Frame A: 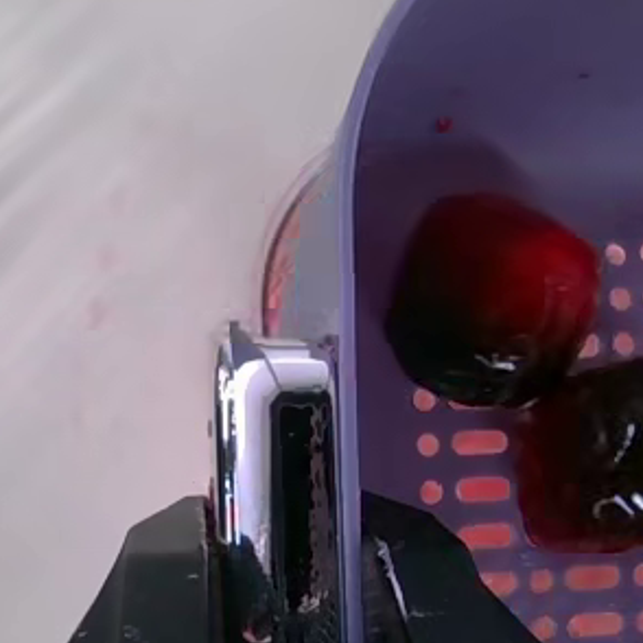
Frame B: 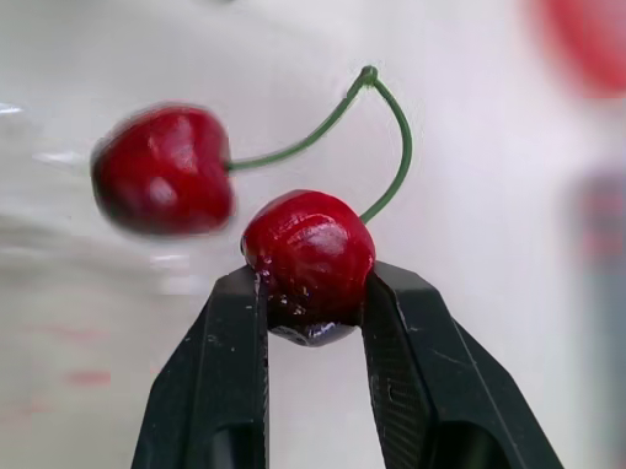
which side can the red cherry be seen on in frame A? right
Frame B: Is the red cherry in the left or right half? left
